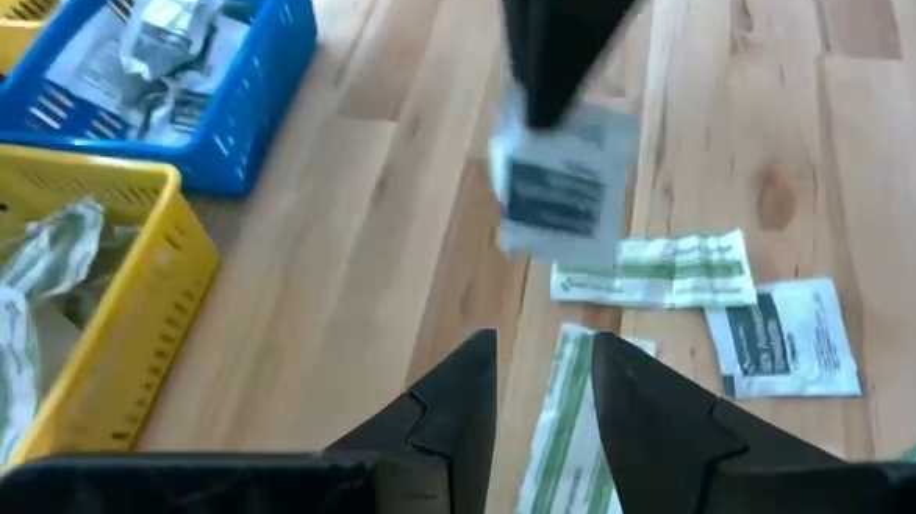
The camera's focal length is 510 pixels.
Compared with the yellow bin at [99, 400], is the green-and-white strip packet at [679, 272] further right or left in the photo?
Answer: right
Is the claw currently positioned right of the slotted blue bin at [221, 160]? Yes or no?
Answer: yes
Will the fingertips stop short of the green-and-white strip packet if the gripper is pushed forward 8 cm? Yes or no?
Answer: yes
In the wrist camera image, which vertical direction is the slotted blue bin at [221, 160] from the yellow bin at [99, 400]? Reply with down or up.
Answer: up
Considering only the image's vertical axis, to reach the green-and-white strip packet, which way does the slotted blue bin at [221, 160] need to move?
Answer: down
